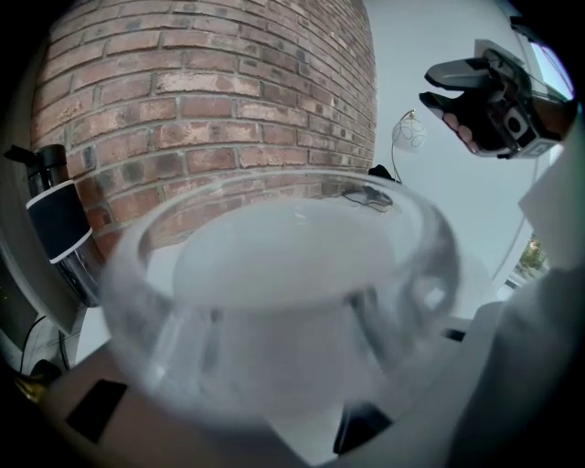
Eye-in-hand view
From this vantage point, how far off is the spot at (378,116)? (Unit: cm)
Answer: 66.0 cm
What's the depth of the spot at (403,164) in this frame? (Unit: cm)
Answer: 65.2 cm
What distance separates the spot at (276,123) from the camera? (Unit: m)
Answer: 0.315 m
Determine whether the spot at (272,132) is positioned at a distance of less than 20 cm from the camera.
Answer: no
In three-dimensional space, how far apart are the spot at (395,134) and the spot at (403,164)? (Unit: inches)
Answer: 16.2 in
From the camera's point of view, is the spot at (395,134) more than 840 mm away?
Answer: no
